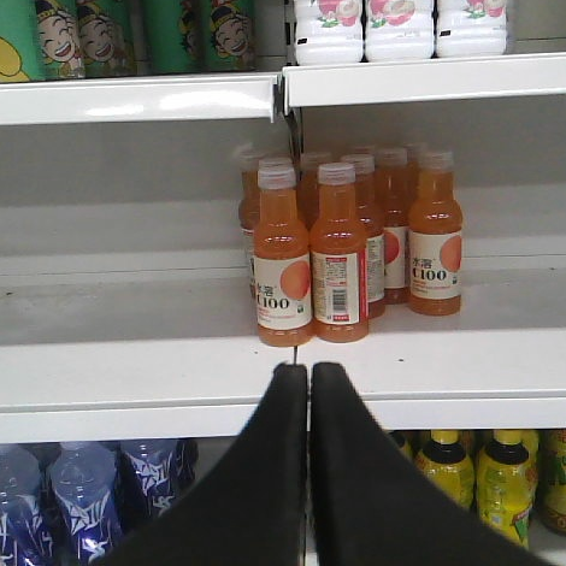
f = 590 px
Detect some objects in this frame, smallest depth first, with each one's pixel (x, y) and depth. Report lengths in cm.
- orange juice bottle: [337, 237], 63.3 cm
- orange juice bottle: [282, 271], 63.3 cm
- yellow bottle: [506, 479], 65.3 cm
- orange juice bottle: [307, 186], 66.1 cm
- yellow bottle: [443, 459], 66.2 cm
- orange juice bottle: [369, 211], 68.9 cm
- orange juice bottle: [436, 216], 69.1 cm
- orange juice bottle: [391, 163], 72.5 cm
- orange juice bottle: [249, 205], 72.9 cm
- orange juice bottle: [413, 148], 73.7 cm

